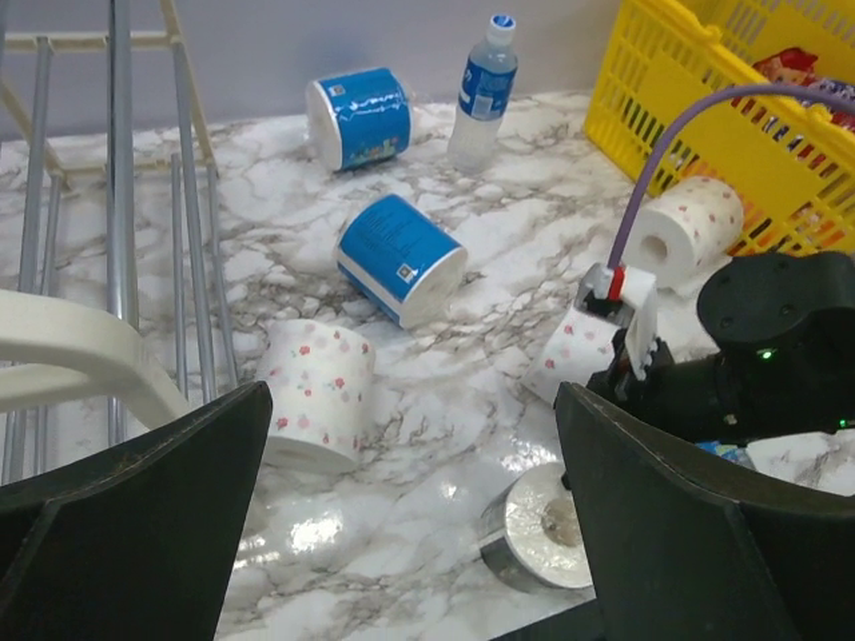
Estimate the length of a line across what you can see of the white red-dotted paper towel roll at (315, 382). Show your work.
Physical size ≈ 13.9 cm
Edges: (312, 470), (318, 322)
Size in pixels = √((318 − 312)² + (470 − 322)²) = 148 px
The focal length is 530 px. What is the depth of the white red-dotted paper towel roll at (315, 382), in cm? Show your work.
Depth = focal length × physical size ÷ size in pixels = 530 × 13.9 ÷ 148 = 49.8 cm
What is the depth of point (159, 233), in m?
0.627
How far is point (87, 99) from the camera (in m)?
0.655
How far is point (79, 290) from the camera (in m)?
0.573
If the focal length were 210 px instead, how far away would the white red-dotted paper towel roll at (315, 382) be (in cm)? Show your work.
Depth = focal length × physical size ÷ size in pixels = 210 × 13.9 ÷ 148 = 19.7 cm
